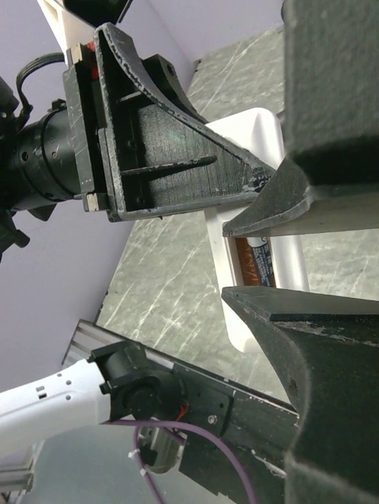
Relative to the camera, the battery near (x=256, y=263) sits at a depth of 7.2 in.
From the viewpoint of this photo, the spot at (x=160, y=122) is 7.1 in away.
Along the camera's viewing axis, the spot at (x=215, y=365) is 19.4 in out.
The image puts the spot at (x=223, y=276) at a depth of 7.6 in.
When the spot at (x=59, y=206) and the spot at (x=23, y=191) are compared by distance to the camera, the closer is the spot at (x=23, y=191).
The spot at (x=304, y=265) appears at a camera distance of 7.1 in.
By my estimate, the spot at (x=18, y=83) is 8.3 in from the camera.
